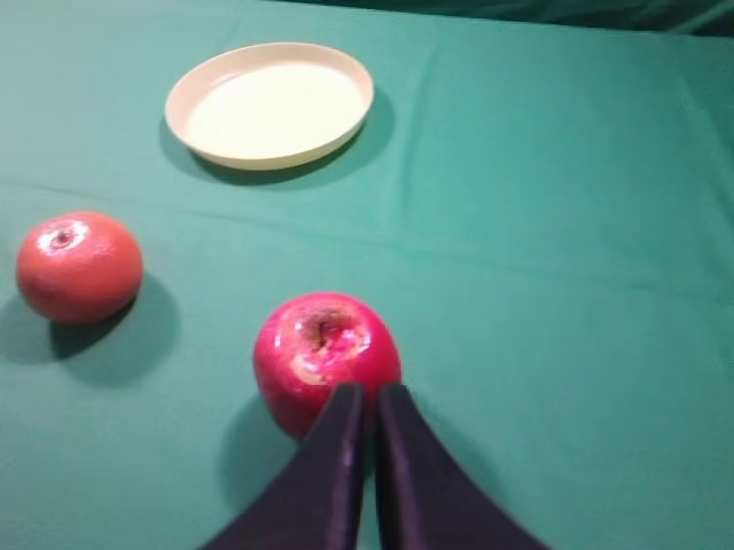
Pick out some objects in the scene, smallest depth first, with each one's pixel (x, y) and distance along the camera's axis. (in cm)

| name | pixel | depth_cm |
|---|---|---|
| red apple | [315, 343] | 29.0 |
| red apple | [75, 267] | 34.8 |
| white plate | [272, 105] | 53.8 |

